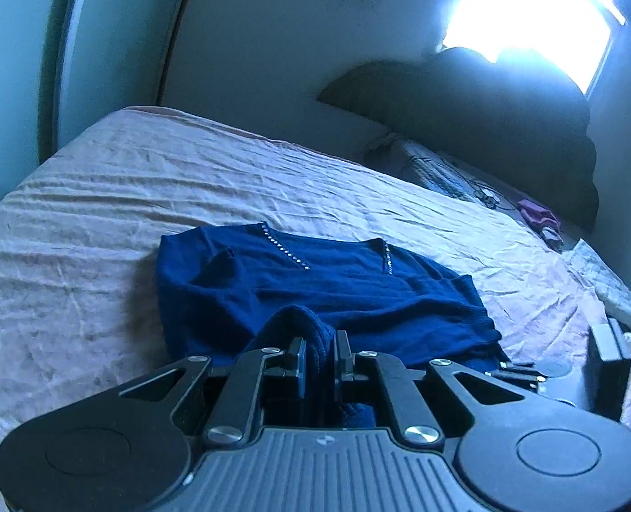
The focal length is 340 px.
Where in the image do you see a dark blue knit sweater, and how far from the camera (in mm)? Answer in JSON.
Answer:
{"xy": [328, 286], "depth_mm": 378}

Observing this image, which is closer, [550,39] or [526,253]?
[526,253]

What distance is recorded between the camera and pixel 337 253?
0.441 metres

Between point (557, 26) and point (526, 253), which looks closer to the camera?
point (526, 253)

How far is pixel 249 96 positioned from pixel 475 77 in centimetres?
107.1

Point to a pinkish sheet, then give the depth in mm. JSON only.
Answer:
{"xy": [104, 209], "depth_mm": 338}

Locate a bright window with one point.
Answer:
(535, 12)

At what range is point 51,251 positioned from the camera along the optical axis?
0.258 m

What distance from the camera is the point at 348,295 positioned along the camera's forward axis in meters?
0.369

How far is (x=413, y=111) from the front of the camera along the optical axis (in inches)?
56.18

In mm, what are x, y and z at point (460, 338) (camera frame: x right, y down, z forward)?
(181, 103, 383)

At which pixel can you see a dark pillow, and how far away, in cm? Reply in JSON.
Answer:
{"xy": [486, 106], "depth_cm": 138.3}

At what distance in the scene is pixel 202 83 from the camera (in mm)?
1335

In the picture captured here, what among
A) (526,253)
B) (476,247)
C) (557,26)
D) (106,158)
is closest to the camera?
(106,158)

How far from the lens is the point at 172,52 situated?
122.7cm

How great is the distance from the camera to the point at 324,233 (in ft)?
1.562

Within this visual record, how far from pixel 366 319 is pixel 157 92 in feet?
4.988

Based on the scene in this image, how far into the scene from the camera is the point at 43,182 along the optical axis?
327mm

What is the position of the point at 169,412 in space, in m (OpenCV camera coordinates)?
(-0.033, 0.035, 0.065)

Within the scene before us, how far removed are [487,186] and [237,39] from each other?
1.279 meters

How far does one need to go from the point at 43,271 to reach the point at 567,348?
772 millimetres
